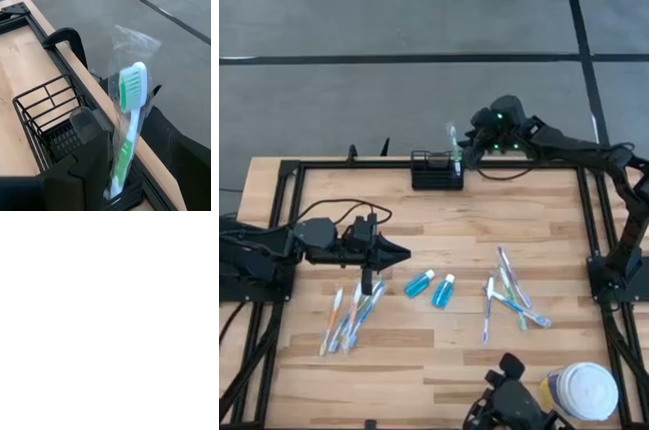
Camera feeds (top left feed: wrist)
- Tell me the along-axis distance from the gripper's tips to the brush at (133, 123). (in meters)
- 0.028 m
